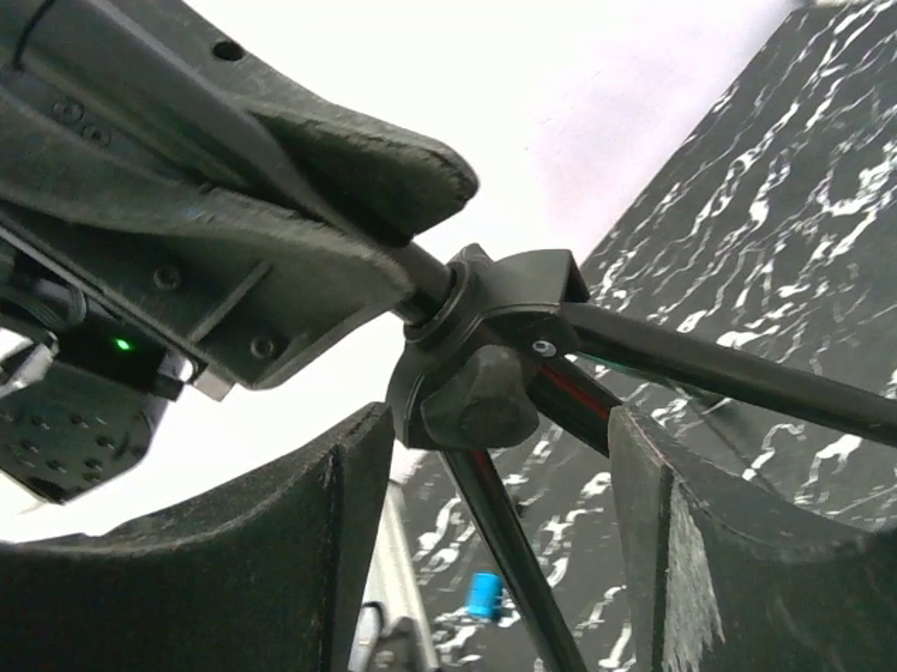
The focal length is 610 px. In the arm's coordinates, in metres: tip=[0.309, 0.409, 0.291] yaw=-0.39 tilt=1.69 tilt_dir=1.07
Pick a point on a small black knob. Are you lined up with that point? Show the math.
Small black knob: at (477, 412)
Spot straight below the gripper: (497, 416)
Error right in the picture ≈ 0.001 m
Error up in the picture ≈ -0.004 m
Picture right, in the arm's axes = (cos(yaw), sin(yaw)) = (cos(-0.39), sin(-0.39)) = (0.925, -0.380)
Picture up, in the arm's axes = (-sin(yaw), cos(yaw)) = (0.380, 0.925)
Move = error right × picture right + error up × picture up = 0.001 × (0.925, -0.380) + (-0.004) × (0.380, 0.925) = (-0.001, -0.004) m
Goal = tip + move = (0.309, 0.409) + (-0.001, -0.004) = (0.308, 0.405) m
Length of the move = √((-0.001)² + (-0.004)²) = 0.004 m
Lined up (within 0.02 m)? 0.004 < 0.02, so yes
